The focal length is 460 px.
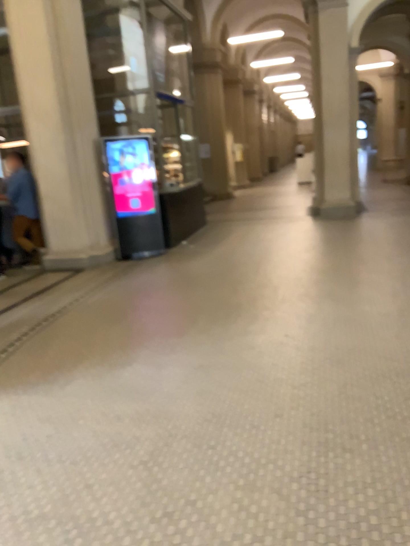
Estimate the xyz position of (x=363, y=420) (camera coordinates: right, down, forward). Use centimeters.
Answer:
(84, 80, 245)

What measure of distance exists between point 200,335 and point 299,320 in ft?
2.82

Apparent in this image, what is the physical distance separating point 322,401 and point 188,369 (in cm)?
100

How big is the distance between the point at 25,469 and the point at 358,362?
212 cm

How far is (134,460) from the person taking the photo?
2.30m

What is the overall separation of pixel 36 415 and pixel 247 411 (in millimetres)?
1293

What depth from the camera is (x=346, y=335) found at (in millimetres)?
3564

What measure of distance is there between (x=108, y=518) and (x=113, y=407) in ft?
3.04

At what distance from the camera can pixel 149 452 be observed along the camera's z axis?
7.72 feet

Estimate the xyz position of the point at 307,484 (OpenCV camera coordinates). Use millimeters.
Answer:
(448, 938, 2023)

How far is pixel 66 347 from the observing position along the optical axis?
3850mm

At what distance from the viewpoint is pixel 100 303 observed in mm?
4977

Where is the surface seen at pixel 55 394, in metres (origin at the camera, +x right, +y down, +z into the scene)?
(-1.00, 0.82, 3.06)

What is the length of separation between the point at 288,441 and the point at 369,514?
558 mm

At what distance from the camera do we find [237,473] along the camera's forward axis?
213 centimetres

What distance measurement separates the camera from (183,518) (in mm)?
1893

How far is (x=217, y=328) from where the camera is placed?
3.95 meters

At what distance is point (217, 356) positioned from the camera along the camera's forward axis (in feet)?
11.2
